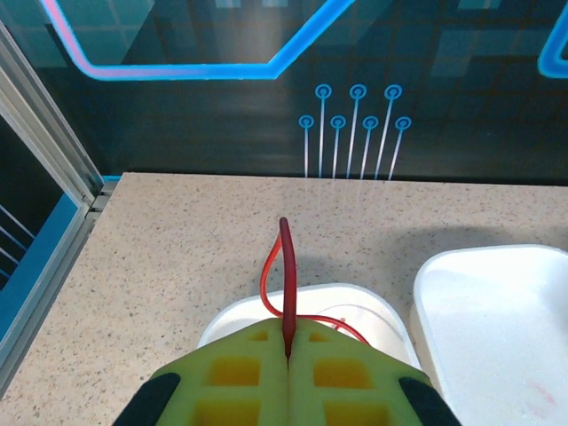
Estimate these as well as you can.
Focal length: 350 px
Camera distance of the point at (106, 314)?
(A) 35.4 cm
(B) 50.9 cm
(A)
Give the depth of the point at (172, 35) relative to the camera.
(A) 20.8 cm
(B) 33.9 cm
(B)
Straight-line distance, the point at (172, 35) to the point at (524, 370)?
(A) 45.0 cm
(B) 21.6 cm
(A)
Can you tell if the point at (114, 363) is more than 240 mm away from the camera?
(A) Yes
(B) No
(A)
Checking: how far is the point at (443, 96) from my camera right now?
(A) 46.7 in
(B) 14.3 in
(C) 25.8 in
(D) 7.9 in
(B)
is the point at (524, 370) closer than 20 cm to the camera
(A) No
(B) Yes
(A)
